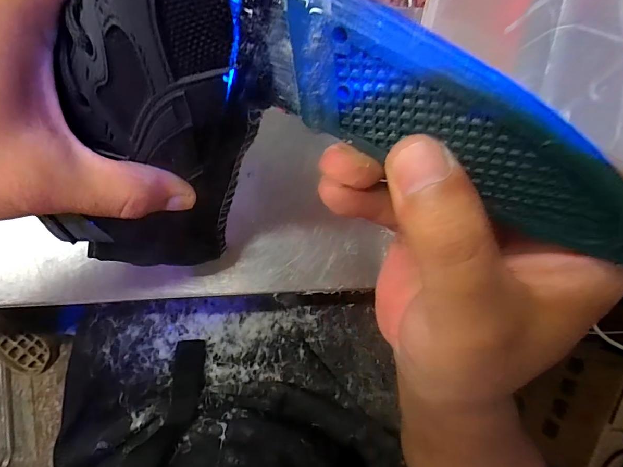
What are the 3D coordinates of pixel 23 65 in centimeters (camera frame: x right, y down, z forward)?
(-9.5, -5.5, 12.5)

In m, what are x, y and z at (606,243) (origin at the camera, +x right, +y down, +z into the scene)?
(0.081, 0.003, 0.107)

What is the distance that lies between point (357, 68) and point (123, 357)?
0.40 meters

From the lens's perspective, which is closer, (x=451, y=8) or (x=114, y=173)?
(x=114, y=173)

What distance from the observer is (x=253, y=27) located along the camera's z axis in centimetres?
11.0

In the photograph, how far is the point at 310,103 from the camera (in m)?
0.12

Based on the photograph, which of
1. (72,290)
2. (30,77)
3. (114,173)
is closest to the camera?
(30,77)

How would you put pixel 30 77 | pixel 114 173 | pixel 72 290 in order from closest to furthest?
pixel 30 77, pixel 114 173, pixel 72 290

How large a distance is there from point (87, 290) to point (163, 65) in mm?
247

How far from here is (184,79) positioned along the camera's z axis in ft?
0.41

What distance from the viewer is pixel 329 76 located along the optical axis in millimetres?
113

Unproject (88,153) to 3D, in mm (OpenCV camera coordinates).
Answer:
(-86, -30, 145)

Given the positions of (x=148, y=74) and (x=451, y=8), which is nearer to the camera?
(x=148, y=74)

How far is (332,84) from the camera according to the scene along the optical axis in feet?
0.37

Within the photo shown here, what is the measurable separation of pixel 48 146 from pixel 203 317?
33.7cm

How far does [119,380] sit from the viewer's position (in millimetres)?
393

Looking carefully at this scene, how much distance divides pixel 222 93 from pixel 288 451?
32.9 centimetres

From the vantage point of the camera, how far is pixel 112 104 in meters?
0.14

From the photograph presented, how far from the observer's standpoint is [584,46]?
0.17m

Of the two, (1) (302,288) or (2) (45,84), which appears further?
(1) (302,288)

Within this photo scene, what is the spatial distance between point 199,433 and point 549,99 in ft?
1.19

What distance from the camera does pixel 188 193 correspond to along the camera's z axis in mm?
174

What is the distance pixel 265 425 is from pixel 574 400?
0.68 meters
